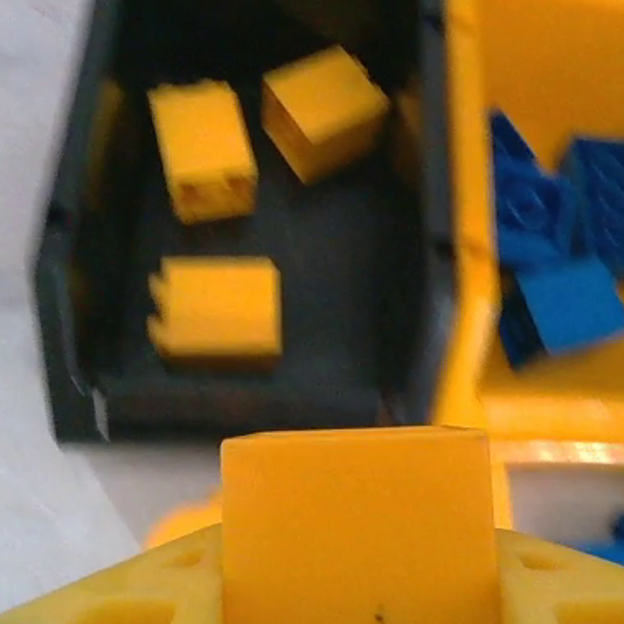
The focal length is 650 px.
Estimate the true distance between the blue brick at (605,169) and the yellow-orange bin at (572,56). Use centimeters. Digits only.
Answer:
5.2
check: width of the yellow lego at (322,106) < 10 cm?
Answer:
yes
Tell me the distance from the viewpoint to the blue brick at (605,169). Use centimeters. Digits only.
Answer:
28.5
